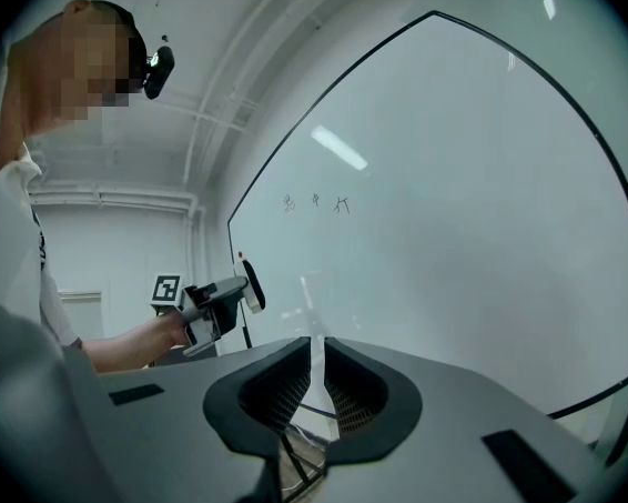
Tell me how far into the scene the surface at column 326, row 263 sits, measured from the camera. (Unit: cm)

It's 38.9 centimeters away.

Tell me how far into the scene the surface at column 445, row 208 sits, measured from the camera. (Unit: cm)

The camera is 21.6 centimeters from the surface at column 445, row 208.

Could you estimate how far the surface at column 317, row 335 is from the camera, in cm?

It's 41.1 centimeters away.

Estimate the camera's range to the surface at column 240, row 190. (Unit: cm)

Roughly 168.3 centimeters.

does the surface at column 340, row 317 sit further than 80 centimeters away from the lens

No

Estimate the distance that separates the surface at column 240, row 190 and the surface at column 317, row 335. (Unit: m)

They're about 1.746 meters apart.

